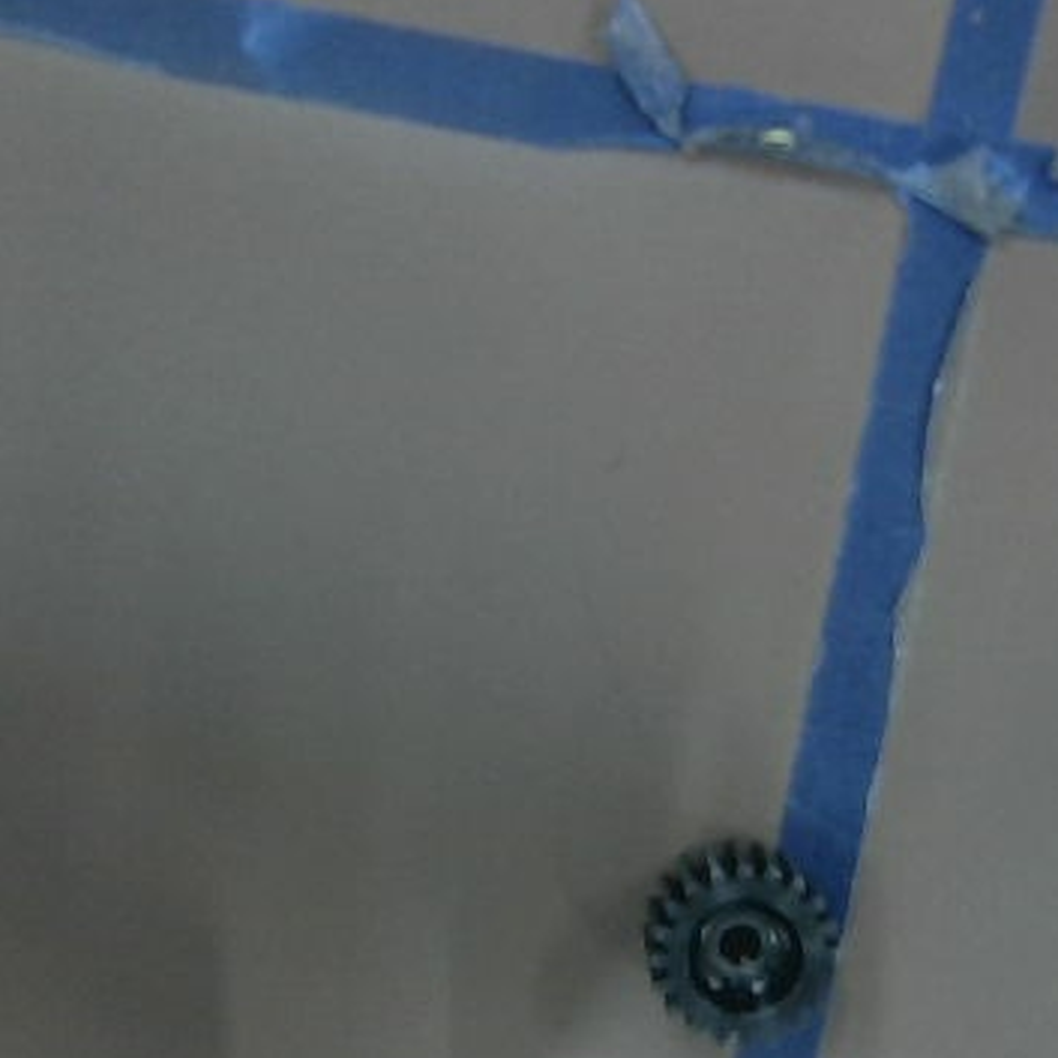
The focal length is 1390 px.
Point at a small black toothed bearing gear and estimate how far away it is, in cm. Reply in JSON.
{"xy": [744, 936], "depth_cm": 16.8}
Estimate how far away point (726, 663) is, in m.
0.167
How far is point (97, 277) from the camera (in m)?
0.159
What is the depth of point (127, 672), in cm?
16.5
